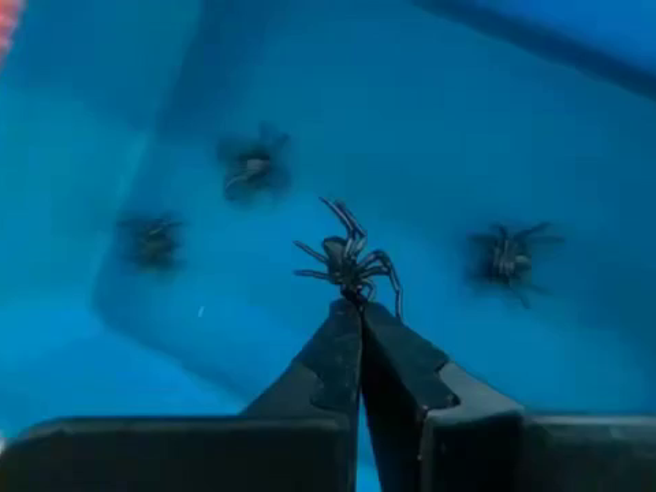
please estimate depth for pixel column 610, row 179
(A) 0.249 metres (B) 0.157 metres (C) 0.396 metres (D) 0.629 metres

B

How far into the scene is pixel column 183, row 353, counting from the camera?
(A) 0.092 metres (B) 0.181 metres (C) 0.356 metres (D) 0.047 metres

B

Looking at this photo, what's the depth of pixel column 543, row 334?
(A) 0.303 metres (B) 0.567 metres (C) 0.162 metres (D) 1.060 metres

C

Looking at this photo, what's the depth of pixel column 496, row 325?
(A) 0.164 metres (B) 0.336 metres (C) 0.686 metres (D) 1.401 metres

A

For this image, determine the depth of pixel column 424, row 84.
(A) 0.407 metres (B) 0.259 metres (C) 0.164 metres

C

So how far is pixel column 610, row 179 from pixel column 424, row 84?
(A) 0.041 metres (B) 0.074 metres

B

